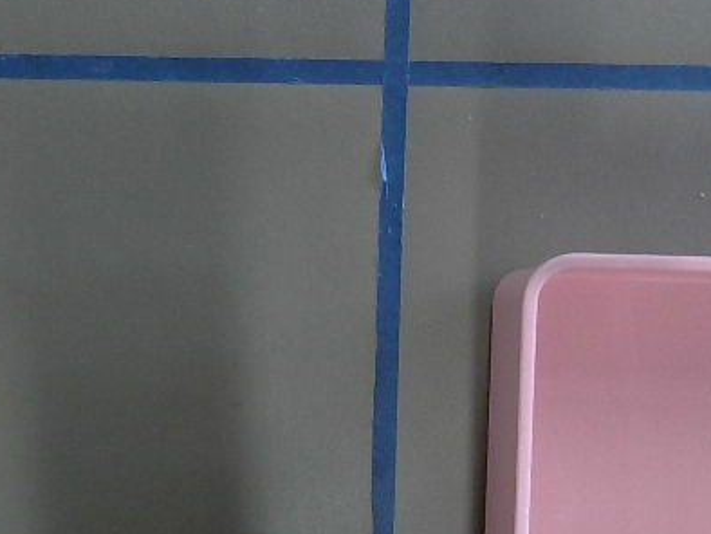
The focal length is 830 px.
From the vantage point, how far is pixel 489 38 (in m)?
0.346

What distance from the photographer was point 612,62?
347mm

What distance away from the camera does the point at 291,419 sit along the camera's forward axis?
35.0 centimetres

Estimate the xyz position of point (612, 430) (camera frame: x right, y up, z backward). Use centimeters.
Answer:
(10.7, -6.8, -34.9)

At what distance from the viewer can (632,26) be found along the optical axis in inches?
13.64

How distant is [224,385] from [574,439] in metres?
0.148

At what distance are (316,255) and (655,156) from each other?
0.477 feet

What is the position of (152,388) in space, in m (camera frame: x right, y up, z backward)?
(-0.086, -0.052, -0.349)

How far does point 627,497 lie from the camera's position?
350 mm

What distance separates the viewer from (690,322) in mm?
348

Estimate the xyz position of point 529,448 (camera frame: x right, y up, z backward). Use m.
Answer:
(0.052, -0.054, -0.251)

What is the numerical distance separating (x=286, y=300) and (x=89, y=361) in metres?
0.087

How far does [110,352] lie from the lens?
1.144ft

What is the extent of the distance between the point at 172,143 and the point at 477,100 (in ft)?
0.418

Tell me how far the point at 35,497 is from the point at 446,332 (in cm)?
18.9

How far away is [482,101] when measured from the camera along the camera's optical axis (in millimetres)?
347

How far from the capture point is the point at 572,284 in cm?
34.6

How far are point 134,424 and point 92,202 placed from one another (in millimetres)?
95
